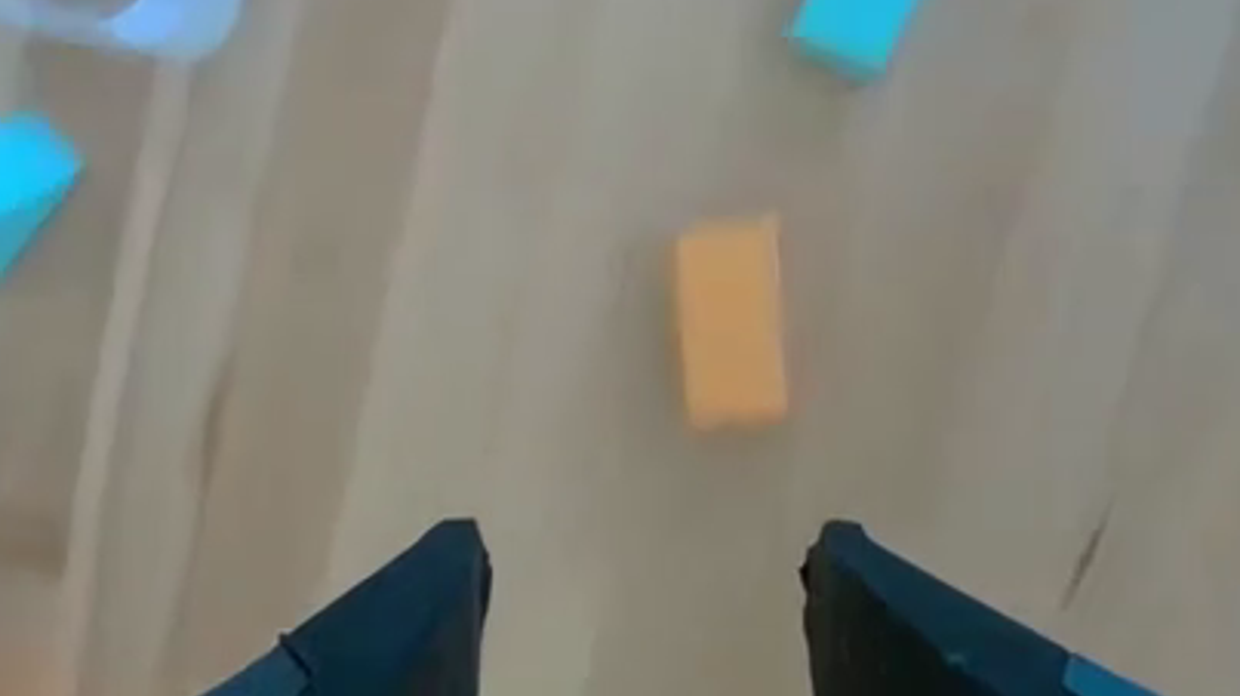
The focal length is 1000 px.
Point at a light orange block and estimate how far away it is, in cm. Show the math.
Pixel: (730, 250)
Endpoints: (724, 222), (736, 422)
Size in the image = sqrt((736 - 724)^2 + (422 - 222)^2) = 200 px
Actual size ≈ 6.3 cm
Depth = focal length * actual size / size in the image = 1000 * 6.3 / 200 = 31.5 cm
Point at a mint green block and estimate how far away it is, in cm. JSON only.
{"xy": [4, 167], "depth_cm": 33.0}
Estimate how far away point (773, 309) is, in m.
0.310
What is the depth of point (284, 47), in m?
0.333
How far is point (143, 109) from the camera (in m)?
0.339
